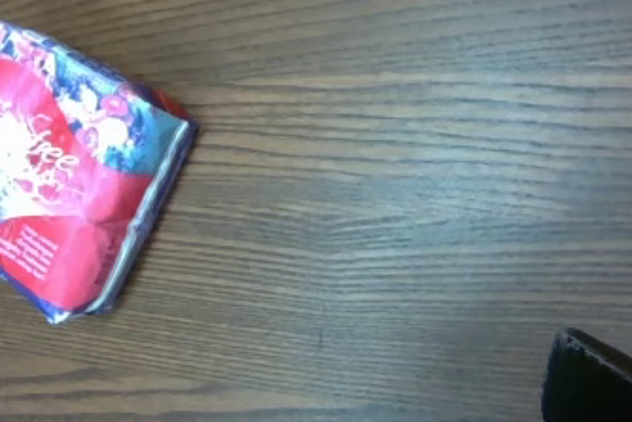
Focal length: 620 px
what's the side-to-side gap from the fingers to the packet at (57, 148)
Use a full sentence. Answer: Taken left-right from the claw, the packet at (57, 148) is located 9.5cm to the left.
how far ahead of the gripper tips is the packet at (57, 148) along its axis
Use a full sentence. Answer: Depth-wise, along the approach, the packet at (57, 148) lies in front of the fingers by 20.5cm.
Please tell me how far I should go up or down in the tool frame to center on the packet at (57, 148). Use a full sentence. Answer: For the arm to point straight at the packet at (57, 148), its up/down shift in gripper coordinates is 6.2cm down.
